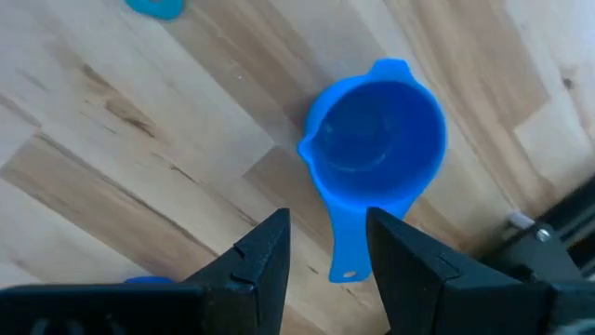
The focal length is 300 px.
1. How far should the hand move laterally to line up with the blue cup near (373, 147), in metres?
0.037 m right
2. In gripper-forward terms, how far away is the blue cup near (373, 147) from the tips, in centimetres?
about 10.2 cm
